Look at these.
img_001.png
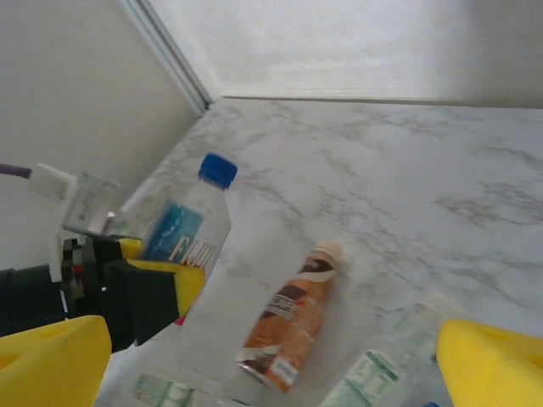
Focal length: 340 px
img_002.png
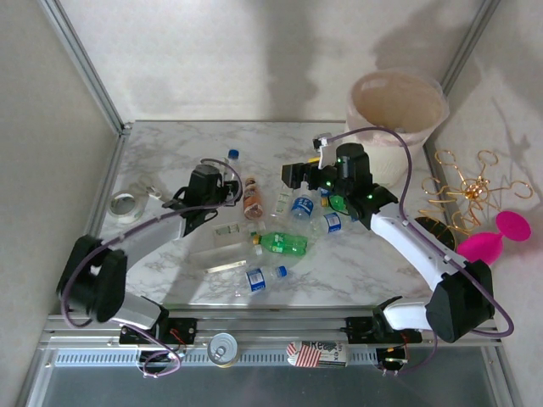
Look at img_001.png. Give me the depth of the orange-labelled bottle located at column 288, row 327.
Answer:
0.312 m
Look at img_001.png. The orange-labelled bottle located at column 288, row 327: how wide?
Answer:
0.054 m
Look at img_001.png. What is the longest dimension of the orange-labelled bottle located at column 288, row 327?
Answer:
0.167 m
